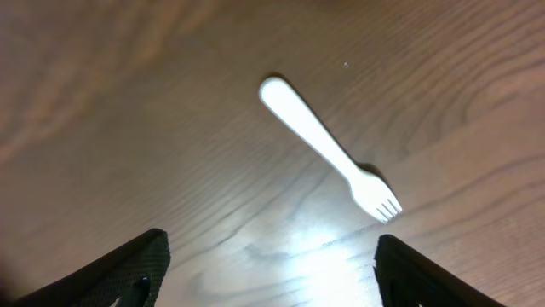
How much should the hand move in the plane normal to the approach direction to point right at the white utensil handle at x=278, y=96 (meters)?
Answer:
Right: 0.006 meters and up: 0.021 meters.
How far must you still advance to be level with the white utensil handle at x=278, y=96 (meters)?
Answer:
0.142 meters.
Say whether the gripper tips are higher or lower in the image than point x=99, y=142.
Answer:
Lower.
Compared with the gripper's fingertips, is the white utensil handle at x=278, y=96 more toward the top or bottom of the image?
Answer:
Top.
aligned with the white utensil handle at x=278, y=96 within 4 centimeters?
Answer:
Yes.
